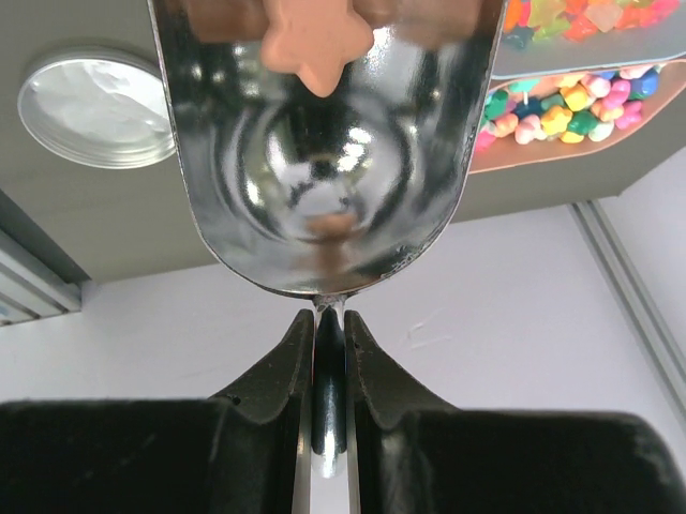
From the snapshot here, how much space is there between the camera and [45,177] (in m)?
0.283

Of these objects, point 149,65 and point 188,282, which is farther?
point 188,282

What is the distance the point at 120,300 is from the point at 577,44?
50.5 centimetres

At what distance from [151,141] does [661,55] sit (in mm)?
335

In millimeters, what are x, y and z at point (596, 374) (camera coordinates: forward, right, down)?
(550, 336, 151)

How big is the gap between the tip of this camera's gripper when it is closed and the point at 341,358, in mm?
41

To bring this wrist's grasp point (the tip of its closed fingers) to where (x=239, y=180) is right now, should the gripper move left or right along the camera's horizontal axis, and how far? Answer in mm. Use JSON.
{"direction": "left", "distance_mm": 21}

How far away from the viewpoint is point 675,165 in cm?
53.1

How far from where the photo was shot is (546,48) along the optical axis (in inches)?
9.95

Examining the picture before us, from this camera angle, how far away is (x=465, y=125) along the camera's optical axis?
10.1 cm

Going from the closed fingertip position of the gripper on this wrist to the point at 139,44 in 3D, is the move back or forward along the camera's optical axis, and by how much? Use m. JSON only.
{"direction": "forward", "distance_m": 0.067}

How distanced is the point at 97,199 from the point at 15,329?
268mm

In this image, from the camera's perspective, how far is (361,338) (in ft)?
0.384

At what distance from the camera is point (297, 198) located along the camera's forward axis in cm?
10.4

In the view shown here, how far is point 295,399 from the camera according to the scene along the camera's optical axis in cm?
7.7

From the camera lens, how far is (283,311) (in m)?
0.516

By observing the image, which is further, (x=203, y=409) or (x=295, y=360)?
(x=295, y=360)

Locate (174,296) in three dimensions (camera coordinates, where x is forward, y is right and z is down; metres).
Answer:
(0.502, -0.202, 0.042)

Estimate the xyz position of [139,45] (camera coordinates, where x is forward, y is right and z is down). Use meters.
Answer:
(0.216, -0.106, -0.112)

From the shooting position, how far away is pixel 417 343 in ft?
1.733

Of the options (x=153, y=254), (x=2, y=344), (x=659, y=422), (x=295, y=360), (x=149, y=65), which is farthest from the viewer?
(x=659, y=422)

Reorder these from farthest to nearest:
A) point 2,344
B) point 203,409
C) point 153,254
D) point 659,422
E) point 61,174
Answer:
point 659,422 > point 2,344 > point 153,254 > point 61,174 > point 203,409

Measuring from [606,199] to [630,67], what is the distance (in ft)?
1.386

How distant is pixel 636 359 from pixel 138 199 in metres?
0.638

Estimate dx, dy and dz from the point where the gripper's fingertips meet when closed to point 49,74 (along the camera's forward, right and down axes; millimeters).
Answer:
(66, -148, -117)

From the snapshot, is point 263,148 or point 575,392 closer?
point 263,148

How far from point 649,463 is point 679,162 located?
0.653 metres
